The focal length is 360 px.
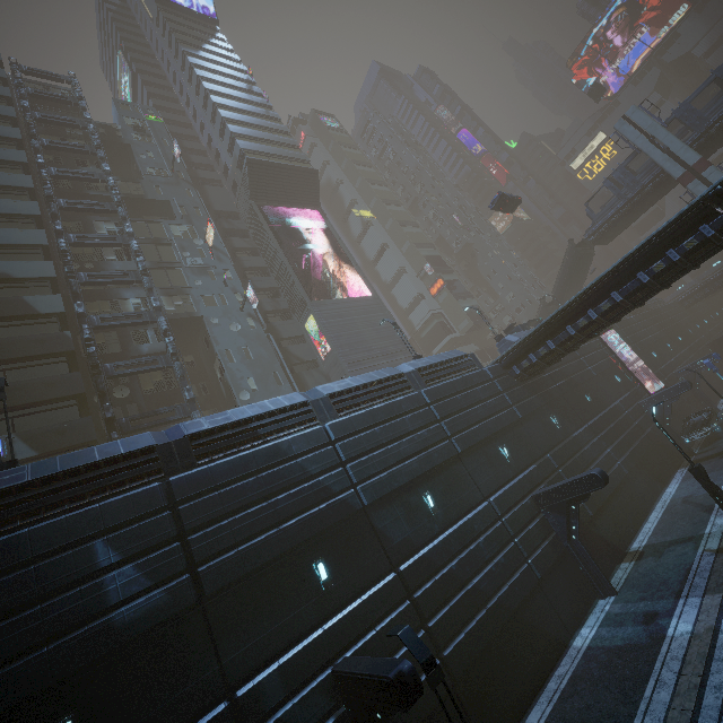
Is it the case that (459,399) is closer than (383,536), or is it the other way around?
(383,536)

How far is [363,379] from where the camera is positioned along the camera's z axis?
1841 centimetres

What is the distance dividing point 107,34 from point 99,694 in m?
87.8

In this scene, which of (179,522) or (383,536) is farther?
(383,536)

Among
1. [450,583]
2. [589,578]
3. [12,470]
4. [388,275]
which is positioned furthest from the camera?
[388,275]

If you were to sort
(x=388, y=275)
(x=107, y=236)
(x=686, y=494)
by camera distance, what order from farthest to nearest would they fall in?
(x=388, y=275) > (x=107, y=236) > (x=686, y=494)

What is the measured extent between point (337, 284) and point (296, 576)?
70.8 meters

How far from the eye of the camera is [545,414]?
2281 centimetres

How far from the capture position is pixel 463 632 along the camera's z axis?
12750 millimetres

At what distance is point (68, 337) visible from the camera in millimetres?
21797

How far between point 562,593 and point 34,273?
34273 millimetres

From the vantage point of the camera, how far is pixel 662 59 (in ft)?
261

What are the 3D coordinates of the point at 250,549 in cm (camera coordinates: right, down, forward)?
(-346, 584, 1123)

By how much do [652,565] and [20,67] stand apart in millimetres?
62663

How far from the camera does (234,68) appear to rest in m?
51.1

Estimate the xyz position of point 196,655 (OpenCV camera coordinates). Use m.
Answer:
(-4.35, 7.73, 9.49)

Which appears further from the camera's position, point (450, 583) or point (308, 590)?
point (450, 583)

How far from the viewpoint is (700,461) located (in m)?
25.1

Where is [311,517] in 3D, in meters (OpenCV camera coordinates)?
(-1.75, 5.45, 12.59)

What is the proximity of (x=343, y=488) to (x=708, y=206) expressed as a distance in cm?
1856

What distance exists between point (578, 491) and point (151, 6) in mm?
79110

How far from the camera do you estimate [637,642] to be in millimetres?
12578

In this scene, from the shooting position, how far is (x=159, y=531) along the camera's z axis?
10.5m
